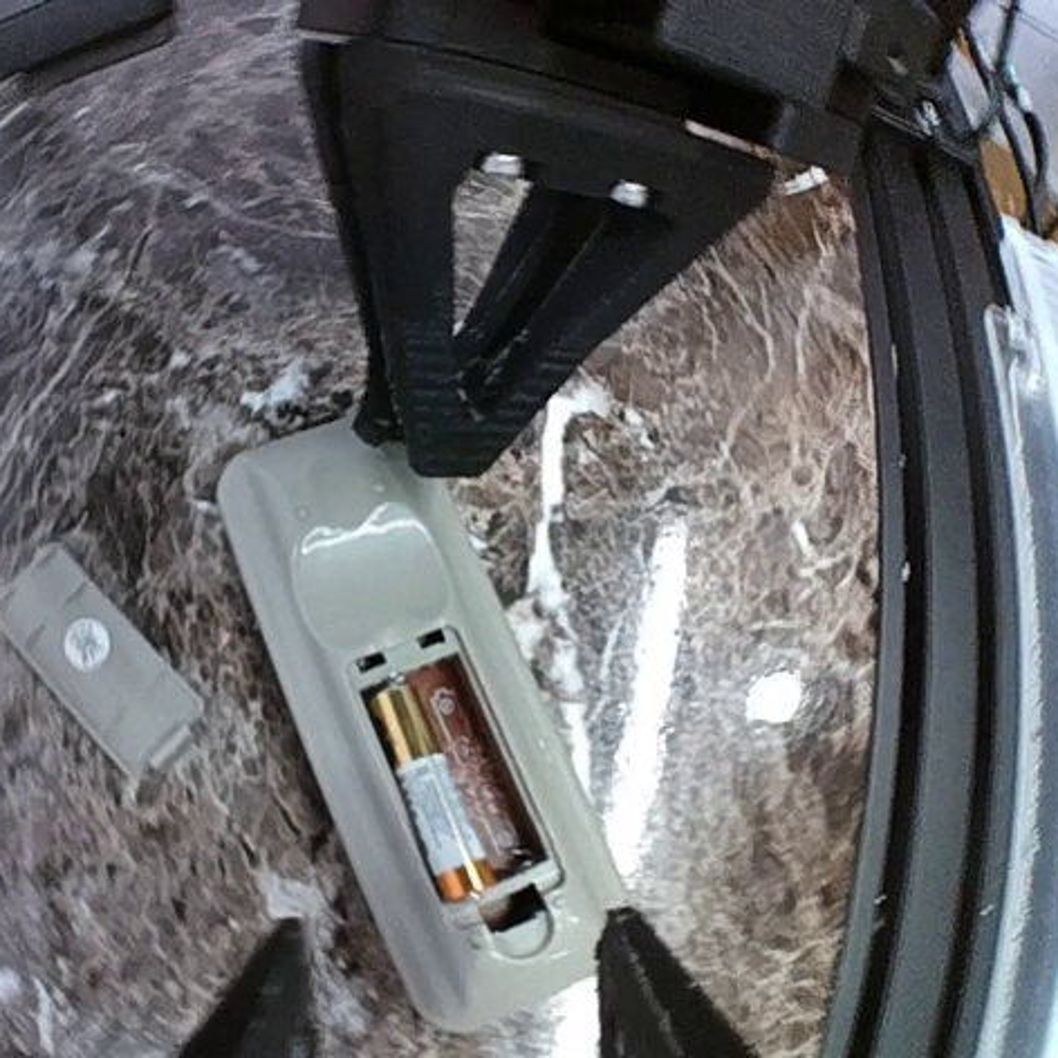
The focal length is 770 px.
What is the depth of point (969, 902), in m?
0.159
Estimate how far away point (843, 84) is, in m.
0.075
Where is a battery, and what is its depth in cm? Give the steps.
Location: (447, 834)
Opposite edges: (386, 685), (471, 895)
Apparent size = sqrt((471 - 386)^2 + (895 - 685)^2) = 227 px
Real size: about 4.4 cm
Distance from the camera = focal length * real size / apparent size = 770 * 4.4 / 227 = 14.9 cm
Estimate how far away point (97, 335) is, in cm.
19.3
